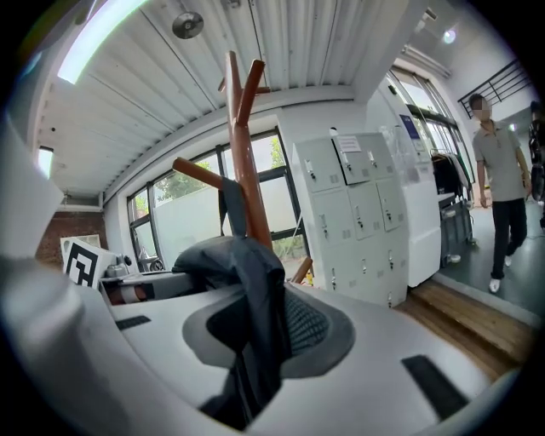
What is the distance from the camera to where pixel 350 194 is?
927 millimetres

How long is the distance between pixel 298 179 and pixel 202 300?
1208 millimetres

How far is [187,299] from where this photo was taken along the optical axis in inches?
2.65

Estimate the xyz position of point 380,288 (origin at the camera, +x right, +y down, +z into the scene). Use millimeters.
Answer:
(1004, 657, 923)

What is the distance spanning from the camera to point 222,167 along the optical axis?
68.67 inches

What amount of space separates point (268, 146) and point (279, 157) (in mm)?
240

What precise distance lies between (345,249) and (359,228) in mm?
211

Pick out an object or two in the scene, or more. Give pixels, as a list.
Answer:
- pole (243,170)

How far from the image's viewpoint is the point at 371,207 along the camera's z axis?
91.6 centimetres

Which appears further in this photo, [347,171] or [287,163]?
[287,163]

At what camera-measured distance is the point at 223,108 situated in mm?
1350

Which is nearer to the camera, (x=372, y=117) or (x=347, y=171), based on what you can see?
(x=347, y=171)

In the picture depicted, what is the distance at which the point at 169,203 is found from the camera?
1889mm

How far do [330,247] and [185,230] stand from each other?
2.120m

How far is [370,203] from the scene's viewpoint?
91.6 cm

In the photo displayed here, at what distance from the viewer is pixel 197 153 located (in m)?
1.758

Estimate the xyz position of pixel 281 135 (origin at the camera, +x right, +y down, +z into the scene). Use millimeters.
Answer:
(102, -1162, 1609)

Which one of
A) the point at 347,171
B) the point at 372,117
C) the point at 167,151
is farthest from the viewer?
the point at 167,151
